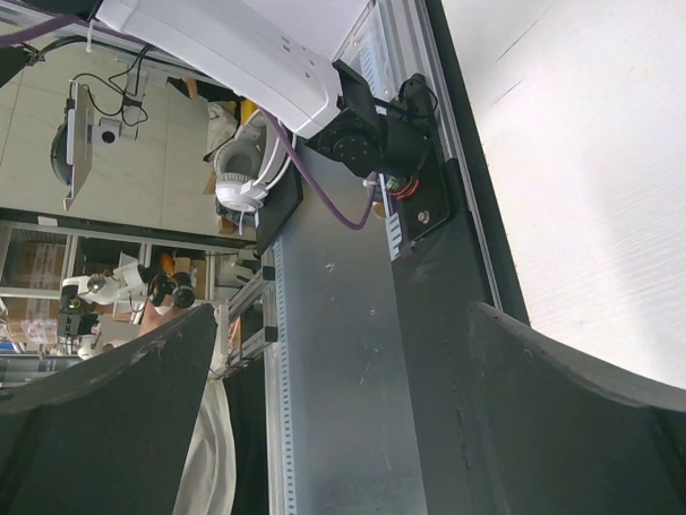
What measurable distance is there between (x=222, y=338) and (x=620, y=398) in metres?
1.043

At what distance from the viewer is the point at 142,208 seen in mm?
2568

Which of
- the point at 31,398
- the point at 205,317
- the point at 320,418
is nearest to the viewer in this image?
the point at 31,398

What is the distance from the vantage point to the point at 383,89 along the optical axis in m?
0.607

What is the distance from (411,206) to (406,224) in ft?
0.071

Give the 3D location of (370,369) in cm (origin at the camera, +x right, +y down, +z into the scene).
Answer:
(3.5, 14.0, 55.0)

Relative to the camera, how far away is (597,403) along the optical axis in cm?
7.4

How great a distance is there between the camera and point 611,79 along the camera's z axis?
327 millimetres

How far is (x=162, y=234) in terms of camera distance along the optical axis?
2625 millimetres

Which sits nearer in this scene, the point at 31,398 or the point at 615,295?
the point at 31,398

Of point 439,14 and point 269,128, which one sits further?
point 269,128

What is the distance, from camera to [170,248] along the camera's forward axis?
8.829 feet

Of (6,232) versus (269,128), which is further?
(6,232)

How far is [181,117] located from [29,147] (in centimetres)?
91.2

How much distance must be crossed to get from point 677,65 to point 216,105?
2935mm

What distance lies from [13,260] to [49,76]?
109.6cm

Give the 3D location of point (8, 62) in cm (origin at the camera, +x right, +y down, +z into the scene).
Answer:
(-54.2, -31.6, 71.4)

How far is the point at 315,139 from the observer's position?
0.429 meters

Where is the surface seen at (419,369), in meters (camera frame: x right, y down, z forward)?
(0.082, 0.120, 0.470)

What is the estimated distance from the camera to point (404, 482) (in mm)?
468

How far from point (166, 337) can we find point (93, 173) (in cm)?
279.8

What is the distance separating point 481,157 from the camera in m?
0.440

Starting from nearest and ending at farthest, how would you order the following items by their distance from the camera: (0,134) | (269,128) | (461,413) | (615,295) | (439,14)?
(615,295)
(461,413)
(439,14)
(269,128)
(0,134)
